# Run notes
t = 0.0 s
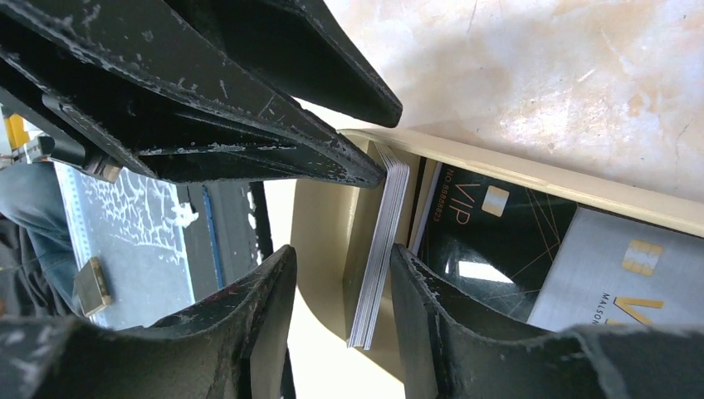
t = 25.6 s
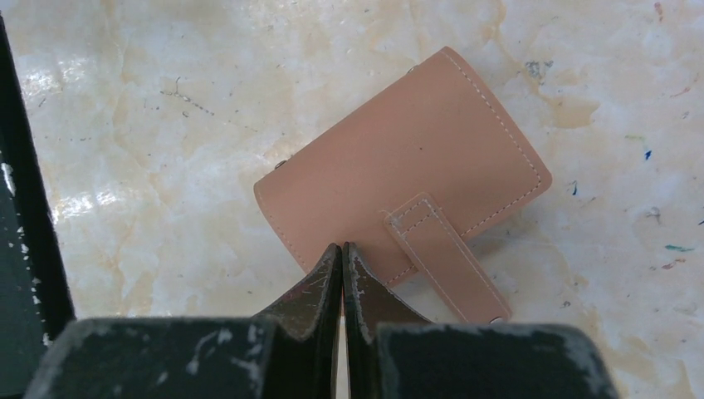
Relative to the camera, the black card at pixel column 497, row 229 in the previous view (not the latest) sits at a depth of 14.5 centimeters.
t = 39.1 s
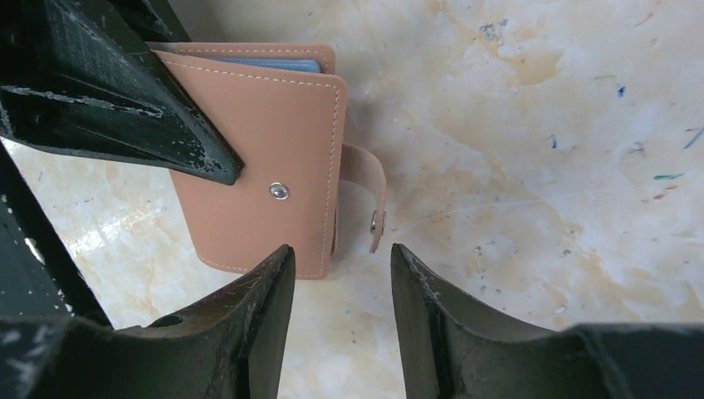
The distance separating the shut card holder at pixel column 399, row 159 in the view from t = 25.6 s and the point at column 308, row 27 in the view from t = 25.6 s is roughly 8.6 centimeters.
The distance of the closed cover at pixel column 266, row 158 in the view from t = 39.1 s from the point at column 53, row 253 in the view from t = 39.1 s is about 17.5 centimeters.
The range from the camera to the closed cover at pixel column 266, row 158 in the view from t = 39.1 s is 14.4 centimeters.
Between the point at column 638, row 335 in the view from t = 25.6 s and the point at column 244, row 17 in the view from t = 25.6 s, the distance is 24.3 centimeters.
